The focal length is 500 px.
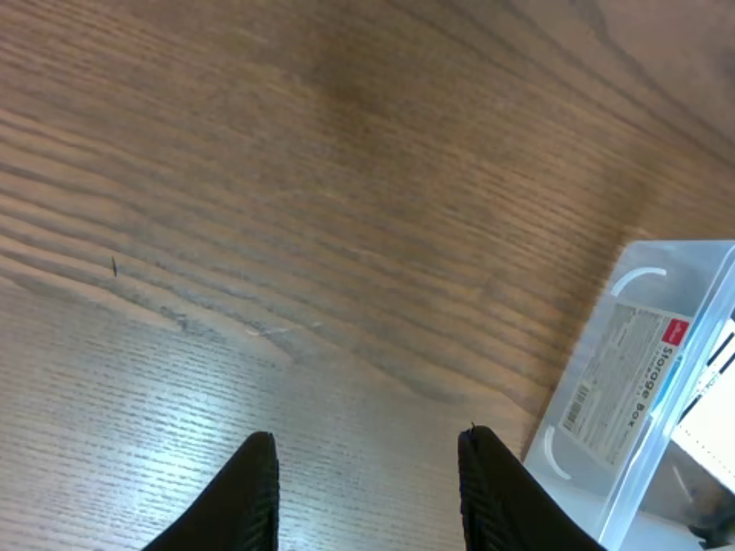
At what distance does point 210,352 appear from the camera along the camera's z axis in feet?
0.892

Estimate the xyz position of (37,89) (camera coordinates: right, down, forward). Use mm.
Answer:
(-158, -89, 245)

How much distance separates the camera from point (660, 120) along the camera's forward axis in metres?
0.297

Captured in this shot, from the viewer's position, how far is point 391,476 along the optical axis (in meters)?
0.297

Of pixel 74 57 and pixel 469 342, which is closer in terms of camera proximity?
pixel 74 57

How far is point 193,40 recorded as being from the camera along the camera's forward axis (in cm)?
25.3

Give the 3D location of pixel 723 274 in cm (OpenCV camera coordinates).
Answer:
(15.3, 0.0, 20.4)

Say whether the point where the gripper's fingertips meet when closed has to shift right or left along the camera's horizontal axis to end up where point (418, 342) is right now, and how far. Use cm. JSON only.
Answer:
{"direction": "right", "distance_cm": 2.6}

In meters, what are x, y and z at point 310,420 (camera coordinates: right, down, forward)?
(-0.032, 0.082, 0.285)

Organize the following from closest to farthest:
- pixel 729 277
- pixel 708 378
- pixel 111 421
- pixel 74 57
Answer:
pixel 729 277
pixel 74 57
pixel 111 421
pixel 708 378

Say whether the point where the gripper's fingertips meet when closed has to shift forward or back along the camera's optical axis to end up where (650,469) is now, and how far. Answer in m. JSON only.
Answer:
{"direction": "forward", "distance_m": 0.113}

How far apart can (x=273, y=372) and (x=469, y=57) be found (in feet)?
0.678

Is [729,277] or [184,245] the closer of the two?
[729,277]

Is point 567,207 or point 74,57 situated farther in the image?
point 567,207

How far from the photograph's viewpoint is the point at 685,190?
30.5 centimetres

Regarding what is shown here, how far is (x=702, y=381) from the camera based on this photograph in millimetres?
289

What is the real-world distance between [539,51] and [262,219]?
18.4 centimetres

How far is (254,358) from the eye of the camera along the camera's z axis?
0.905 feet

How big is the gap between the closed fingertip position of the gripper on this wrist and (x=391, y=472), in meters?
0.218

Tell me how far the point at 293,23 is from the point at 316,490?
0.258 m

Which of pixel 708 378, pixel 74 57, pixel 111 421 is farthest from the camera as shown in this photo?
pixel 708 378

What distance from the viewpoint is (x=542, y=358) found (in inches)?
11.93

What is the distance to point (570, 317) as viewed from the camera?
0.303 m

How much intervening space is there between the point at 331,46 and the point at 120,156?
4.78 inches

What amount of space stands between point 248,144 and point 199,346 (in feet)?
0.362

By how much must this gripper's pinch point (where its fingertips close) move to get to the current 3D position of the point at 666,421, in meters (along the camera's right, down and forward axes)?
(0.124, 0.029, 0.110)

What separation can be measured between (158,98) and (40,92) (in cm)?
5.3
